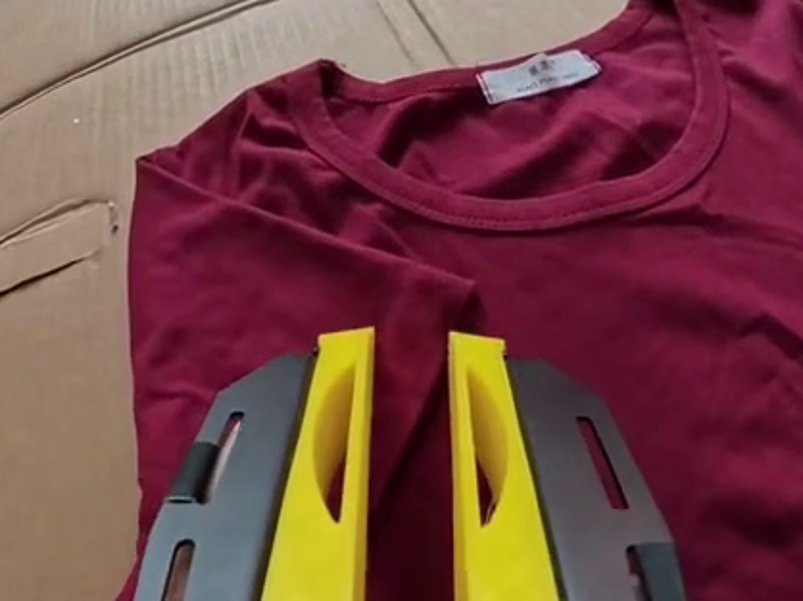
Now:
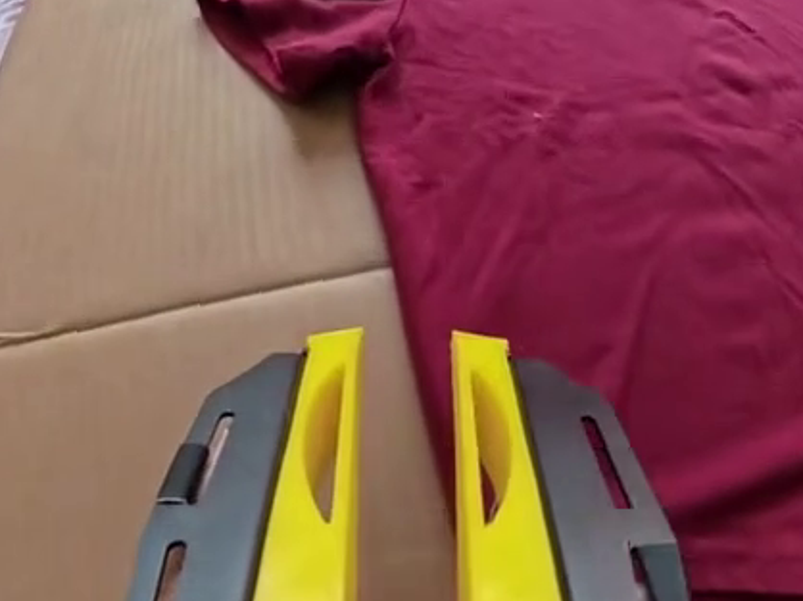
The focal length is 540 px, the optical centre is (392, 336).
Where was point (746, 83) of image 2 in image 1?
[791, 521]
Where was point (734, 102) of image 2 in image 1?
[764, 586]
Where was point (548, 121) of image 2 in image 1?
out of view
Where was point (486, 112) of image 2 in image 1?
out of view
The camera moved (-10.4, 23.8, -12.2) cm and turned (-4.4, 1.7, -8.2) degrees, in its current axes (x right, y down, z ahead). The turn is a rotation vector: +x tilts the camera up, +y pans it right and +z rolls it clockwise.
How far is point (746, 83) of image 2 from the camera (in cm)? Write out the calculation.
Match in image 1: (791, 521)
Lens distortion: too large to triangulate
Depth ≈ 28.6 cm
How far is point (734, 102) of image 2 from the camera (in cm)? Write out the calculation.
Match in image 1: (764, 586)
Lens distortion: too large to triangulate
Depth ≈ 28.1 cm
